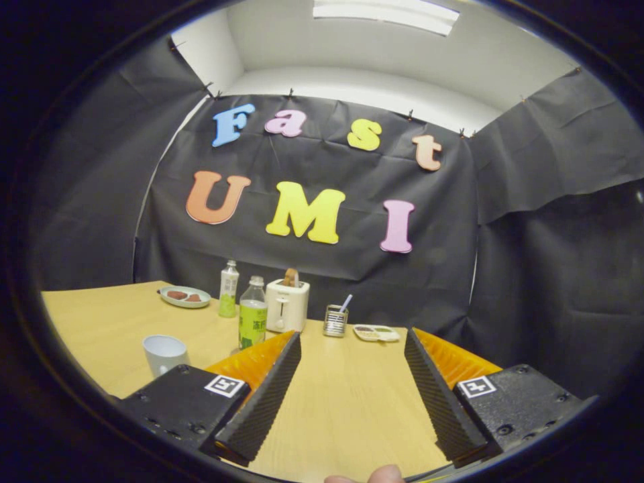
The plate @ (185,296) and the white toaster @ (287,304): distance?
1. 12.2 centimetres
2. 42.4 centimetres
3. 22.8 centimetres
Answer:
2
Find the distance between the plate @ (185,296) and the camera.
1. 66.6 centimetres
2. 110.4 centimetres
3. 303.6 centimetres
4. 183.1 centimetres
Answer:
1
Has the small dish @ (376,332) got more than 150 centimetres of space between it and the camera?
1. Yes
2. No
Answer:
2
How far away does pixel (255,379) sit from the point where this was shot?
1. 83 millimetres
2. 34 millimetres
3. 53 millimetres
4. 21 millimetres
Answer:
1
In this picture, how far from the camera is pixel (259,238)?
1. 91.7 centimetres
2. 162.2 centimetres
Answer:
1
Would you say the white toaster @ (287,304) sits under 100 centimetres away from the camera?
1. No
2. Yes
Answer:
2
